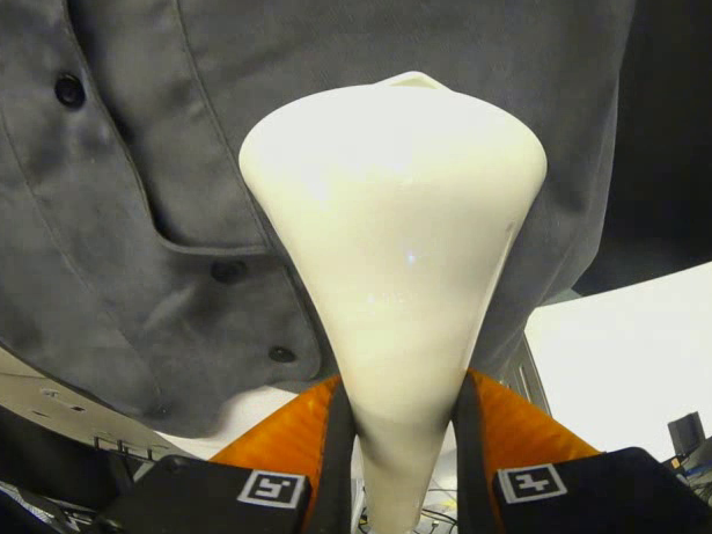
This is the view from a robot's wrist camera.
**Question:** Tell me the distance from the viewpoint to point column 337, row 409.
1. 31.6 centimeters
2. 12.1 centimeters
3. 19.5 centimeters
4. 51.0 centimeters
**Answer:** 2. 12.1 centimeters

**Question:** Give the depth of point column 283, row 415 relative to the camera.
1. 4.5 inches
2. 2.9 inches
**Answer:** 1. 4.5 inches

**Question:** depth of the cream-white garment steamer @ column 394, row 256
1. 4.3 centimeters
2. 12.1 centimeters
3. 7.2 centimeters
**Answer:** 2. 12.1 centimeters

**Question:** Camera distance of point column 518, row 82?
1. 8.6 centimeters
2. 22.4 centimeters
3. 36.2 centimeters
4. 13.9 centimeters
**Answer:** 4. 13.9 centimeters

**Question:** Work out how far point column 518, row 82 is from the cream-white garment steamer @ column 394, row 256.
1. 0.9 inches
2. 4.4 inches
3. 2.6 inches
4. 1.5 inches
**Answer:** 2. 4.4 inches

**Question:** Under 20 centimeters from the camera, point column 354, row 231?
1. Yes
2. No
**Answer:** 1. Yes

